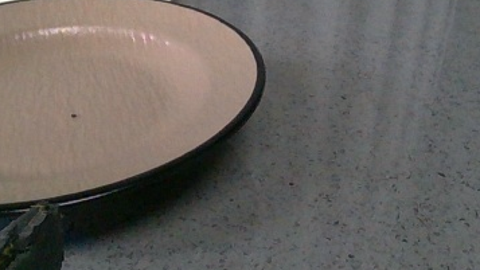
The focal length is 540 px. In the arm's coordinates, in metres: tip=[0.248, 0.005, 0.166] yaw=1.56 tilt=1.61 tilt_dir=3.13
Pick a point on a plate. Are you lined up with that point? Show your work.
Plate: pixel (7, 106)
Spot straight below the gripper: below the image
Offset right in the image: about -0.133 m
Offset up in the image: about 0.186 m
Image right, in the arm's axes = (cos(yaw), sin(yaw)) = (cos(1.56), sin(1.56)) = (0.011, 1.000)
Image up, in the arm's axes = (-sin(yaw), cos(yaw)) = (-1.000, 0.011)
Move = offset right * image right + offset up * image up = -0.133 * (0.011, 1.000) + 0.186 * (-1.000, 0.011) = (-0.187, -0.131) m
New position = tip + move = (0.248, 0.005) + (-0.187, -0.131) = (0.061, -0.126) m
Length of the move = sqrt((-0.187)^2 + (-0.131)^2) = 0.228 m
Lined up (within 0.02 m)? 0.228 >= 0.02, so no
